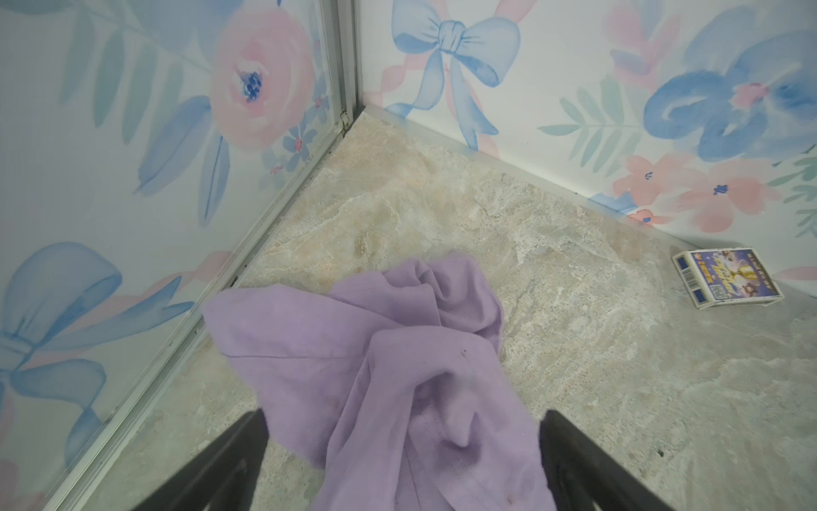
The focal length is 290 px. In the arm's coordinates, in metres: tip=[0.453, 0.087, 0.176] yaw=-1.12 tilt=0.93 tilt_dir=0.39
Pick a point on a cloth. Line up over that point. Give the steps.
Cloth: at (424, 419)
Going straight down, the gripper lands at: (389, 422)
Gap right in the image ≈ 0.025 m
Gap up in the image ≈ 0.000 m
Image right, in the arm's axes = (cos(yaw), sin(yaw)) = (cos(-1.12), sin(-1.12)) = (0.436, -0.900)
Image up, in the arm's axes = (-sin(yaw), cos(yaw)) = (0.900, 0.436)
Move = gap right × image right + gap up × image up = 0.025 × (0.436, -0.900) + 0.000 × (0.900, 0.436) = (0.011, -0.023) m
Target = tip + move = (0.453, 0.087) + (0.011, -0.023) = (0.464, 0.064) m
Length of the move = √(0.011² + (-0.023)²) = 0.025 m
Lined up before the move (within 0.02 m)? 0.025 ≥ 0.02, so no
